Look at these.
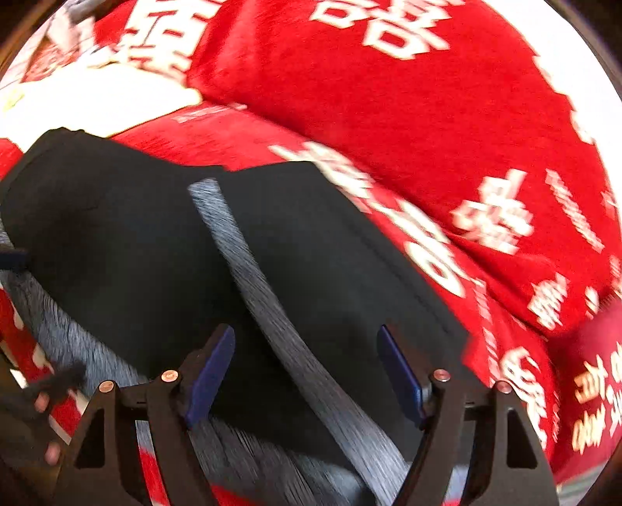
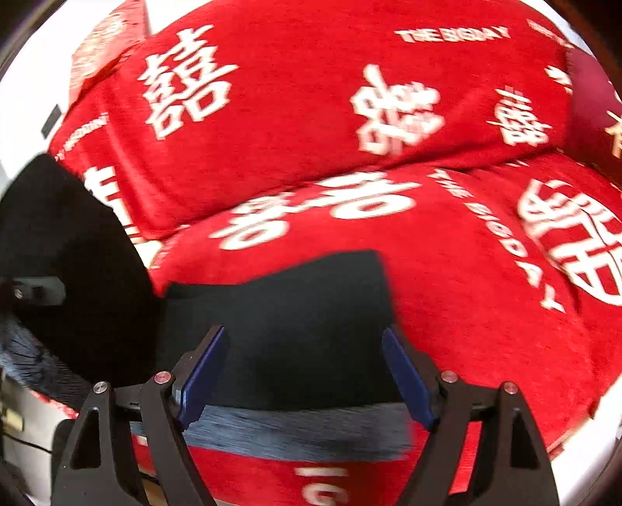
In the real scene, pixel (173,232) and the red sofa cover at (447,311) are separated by 24 inches, point to point.
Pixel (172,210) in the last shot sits 20 inches from the camera.
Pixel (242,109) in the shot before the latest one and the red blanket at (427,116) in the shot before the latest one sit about 13 inches from each other.
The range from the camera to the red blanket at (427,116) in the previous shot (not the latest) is 12 inches.
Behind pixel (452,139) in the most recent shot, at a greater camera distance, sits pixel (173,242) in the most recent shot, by 6 inches.
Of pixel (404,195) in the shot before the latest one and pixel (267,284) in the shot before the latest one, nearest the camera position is pixel (267,284) in the shot before the latest one.
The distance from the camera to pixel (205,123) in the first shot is 12 inches.
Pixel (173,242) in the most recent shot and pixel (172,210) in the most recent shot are 3 inches apart.
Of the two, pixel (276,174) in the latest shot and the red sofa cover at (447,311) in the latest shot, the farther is pixel (276,174) in the latest shot.
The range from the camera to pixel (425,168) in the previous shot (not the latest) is 14 inches.
